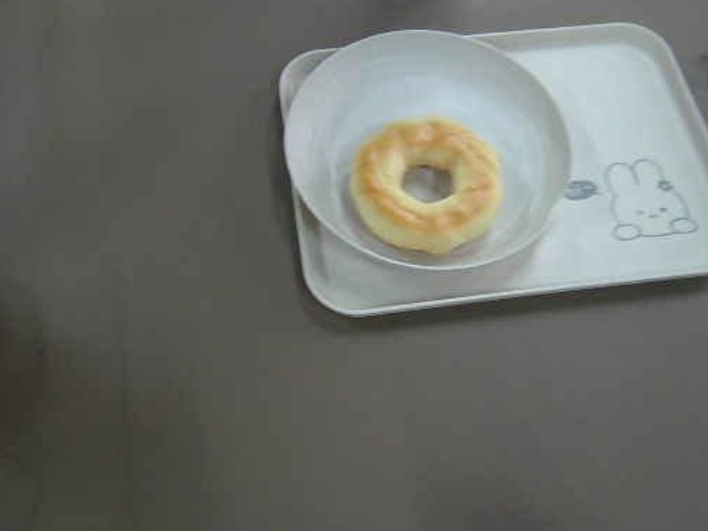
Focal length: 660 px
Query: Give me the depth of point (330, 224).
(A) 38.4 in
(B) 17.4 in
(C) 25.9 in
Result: (B)
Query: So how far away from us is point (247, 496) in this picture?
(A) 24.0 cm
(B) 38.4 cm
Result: (B)
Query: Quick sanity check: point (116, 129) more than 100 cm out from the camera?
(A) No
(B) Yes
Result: (A)
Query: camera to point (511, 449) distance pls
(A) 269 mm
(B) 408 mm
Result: (B)
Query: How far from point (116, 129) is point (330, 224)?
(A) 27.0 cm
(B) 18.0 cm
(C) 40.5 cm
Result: (B)
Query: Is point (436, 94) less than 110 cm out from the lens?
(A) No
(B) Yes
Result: (B)
